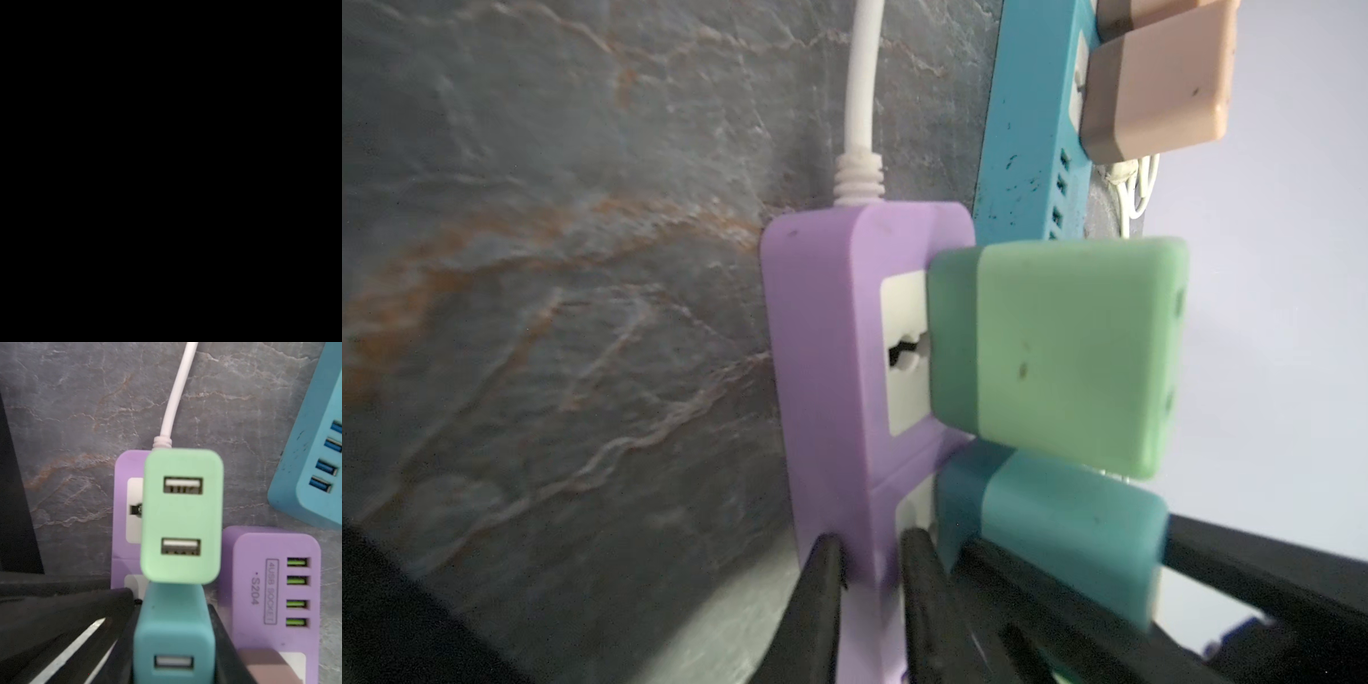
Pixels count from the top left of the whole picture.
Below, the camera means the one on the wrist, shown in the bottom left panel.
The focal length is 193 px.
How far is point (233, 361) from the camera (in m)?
0.137
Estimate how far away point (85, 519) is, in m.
0.136
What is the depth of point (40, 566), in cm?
13.4
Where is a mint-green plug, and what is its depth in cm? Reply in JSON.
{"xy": [181, 516], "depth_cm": 5.7}
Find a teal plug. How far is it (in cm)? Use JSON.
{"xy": [172, 626], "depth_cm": 6.0}
